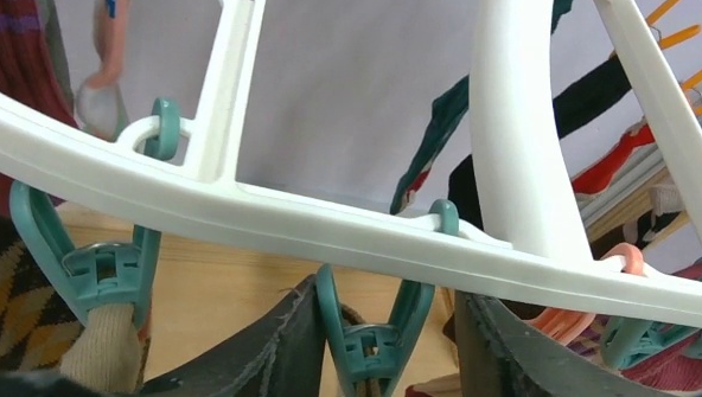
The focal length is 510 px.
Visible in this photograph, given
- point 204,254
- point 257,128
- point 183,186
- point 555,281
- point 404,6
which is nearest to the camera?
point 183,186

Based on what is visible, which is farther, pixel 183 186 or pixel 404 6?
pixel 404 6

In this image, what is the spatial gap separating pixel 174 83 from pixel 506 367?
21.12 inches

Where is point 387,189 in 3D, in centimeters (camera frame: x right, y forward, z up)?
(5.4, 74.5, 1.3)

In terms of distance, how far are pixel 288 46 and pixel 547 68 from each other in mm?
435

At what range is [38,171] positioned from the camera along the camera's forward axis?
9.3 cm

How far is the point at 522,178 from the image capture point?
0.429ft

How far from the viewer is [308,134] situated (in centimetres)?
64.6

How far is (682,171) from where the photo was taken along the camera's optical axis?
17.9 cm

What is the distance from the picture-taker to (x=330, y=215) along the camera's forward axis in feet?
0.329

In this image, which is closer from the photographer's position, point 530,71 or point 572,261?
point 572,261

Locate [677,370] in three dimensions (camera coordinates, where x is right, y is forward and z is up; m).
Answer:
(0.149, 0.219, -0.079)

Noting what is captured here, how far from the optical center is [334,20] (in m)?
0.530

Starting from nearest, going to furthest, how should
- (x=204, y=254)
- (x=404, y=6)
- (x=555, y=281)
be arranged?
(x=555, y=281) < (x=404, y=6) < (x=204, y=254)

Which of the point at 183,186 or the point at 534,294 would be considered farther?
the point at 534,294

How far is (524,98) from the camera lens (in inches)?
5.51

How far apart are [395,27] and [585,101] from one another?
0.249 m

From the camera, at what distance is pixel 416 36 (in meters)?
0.554

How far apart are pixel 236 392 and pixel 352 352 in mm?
59

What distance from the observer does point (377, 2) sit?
518 mm

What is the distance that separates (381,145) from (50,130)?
59.4cm

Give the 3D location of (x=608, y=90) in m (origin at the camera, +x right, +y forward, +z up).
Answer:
(0.177, 0.340, 0.074)

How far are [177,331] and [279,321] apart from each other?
0.450 m
